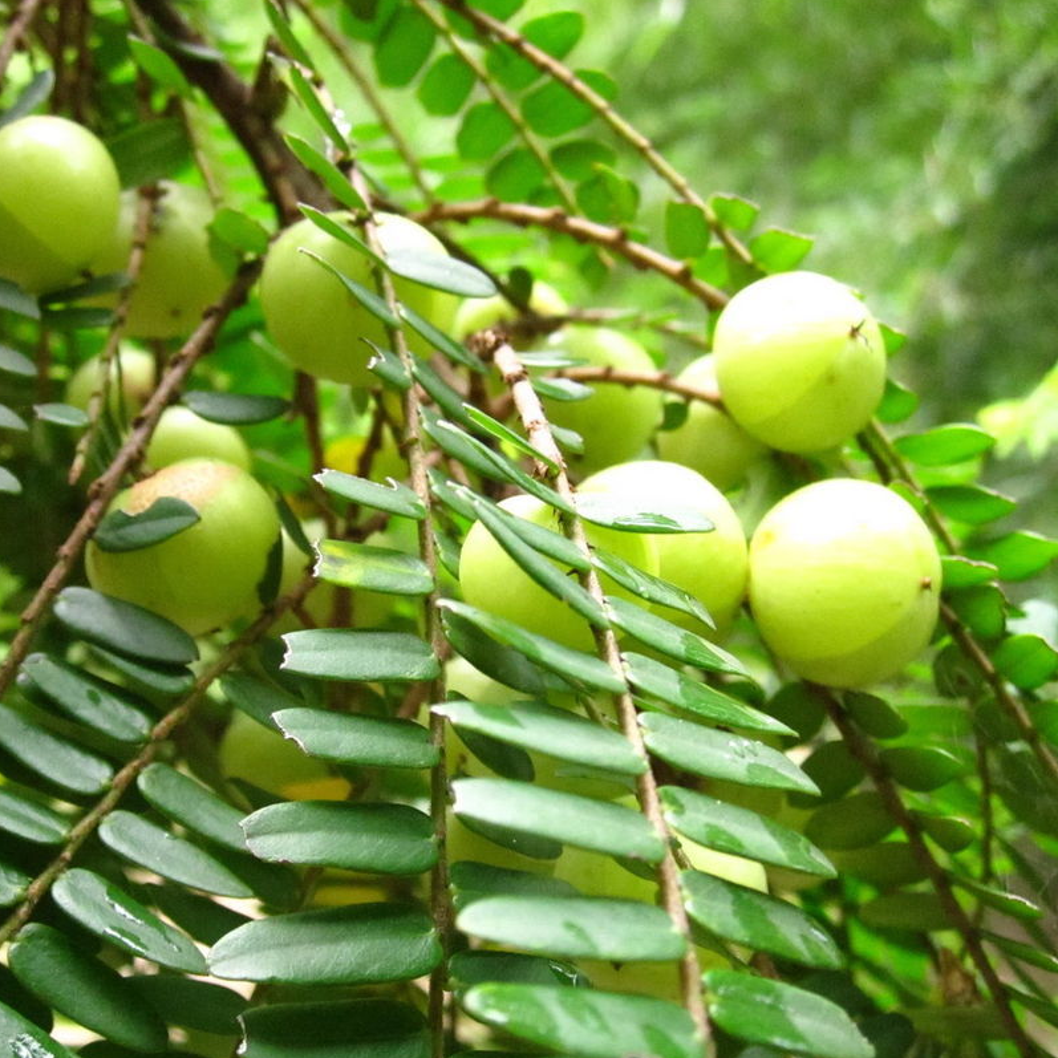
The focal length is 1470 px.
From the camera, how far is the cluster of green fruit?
about 6.2 inches
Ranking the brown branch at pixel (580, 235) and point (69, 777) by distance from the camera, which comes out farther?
the brown branch at pixel (580, 235)
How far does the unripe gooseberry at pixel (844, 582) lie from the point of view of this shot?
about 5.8 inches
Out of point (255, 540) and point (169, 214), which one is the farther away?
point (169, 214)
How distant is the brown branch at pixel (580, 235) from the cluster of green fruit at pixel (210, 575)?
about 2.6 inches
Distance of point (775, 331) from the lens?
about 6.3 inches
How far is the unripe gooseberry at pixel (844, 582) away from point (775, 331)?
about 1.2 inches
